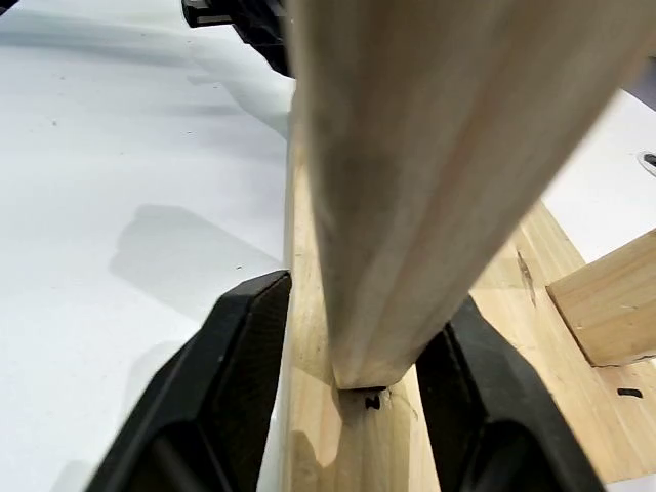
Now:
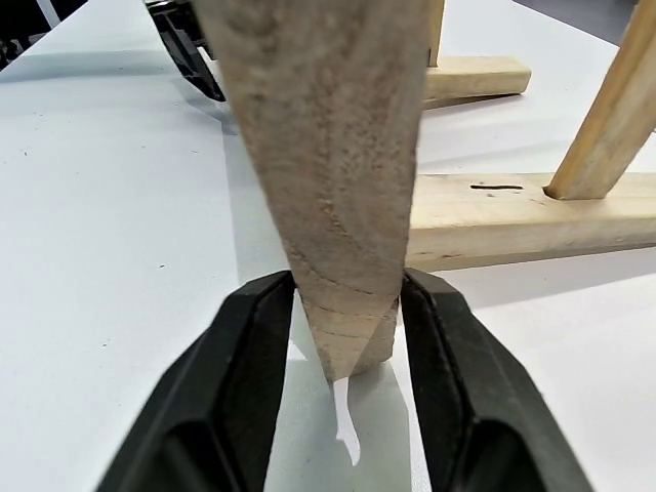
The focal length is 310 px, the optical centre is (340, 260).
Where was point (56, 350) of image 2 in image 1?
[142, 349]
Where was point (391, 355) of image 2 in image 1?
hidden
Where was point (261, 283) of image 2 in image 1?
on the gripper
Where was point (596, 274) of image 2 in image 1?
hidden
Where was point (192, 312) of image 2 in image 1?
hidden
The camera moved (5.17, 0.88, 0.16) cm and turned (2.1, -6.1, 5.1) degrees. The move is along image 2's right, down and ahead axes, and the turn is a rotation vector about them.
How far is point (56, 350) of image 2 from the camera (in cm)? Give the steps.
Match in image 1: (142, 349)
Lens distortion: small
Corrected for the turn = (142, 349) rotated by (-2.1, 6.1, -5.1) degrees = (192, 371)
Shift in x = 192 − 56 = 136 px
Pixels from centre = 192 − 340 = -148 px
Depth = (focal length × move right − pixels from centre × move ahead) ÷ shift = (310 × 5.17 − (-148) × 0.16) ÷ 136 = (1602.7 − (-23.68)) ÷ 136 = 1626.38 ÷ 136 = 12.0 cm
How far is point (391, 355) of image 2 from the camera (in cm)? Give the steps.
Match in image 1: hidden, so can't triangulate
Estimated depth ≈ 11.7 cm
